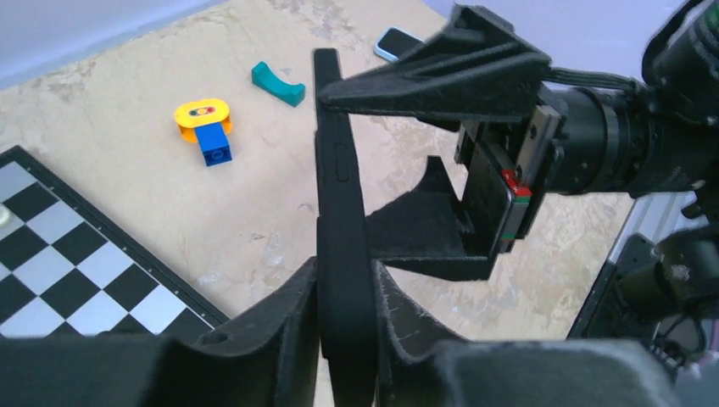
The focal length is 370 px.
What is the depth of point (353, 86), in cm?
13.5
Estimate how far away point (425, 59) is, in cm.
16.1
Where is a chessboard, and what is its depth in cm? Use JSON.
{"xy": [86, 284], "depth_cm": 33.8}
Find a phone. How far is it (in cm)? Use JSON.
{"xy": [395, 42], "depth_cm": 60.8}
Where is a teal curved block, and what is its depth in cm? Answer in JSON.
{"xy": [288, 92], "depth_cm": 50.8}
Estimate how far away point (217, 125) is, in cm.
43.7
